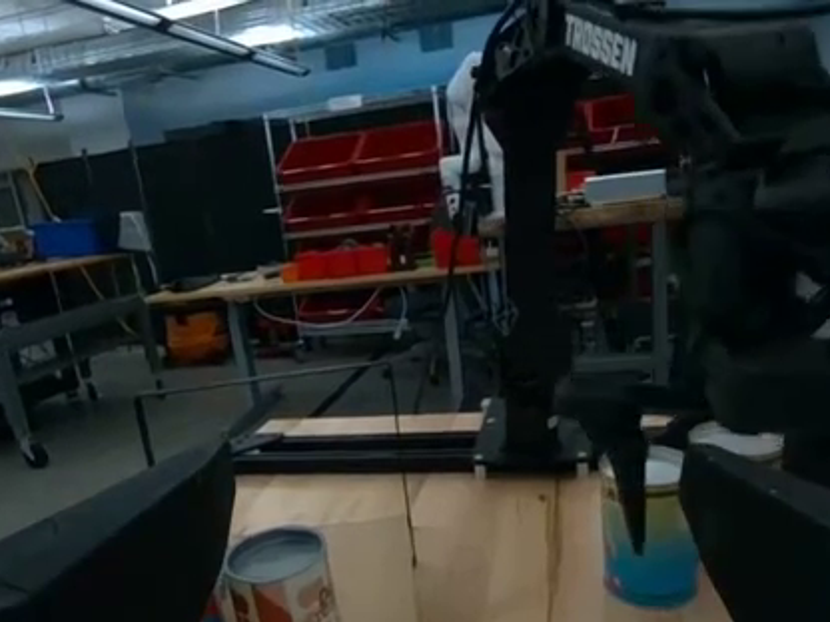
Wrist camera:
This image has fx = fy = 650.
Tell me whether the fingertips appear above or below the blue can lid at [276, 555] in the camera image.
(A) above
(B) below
(A)
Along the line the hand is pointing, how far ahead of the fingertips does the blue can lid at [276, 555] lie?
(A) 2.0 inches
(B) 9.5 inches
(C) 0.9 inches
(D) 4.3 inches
(B)
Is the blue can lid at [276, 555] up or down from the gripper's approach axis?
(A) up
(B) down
(B)
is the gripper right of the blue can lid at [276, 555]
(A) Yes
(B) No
(A)
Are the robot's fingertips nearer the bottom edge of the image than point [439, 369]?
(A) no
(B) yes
(B)
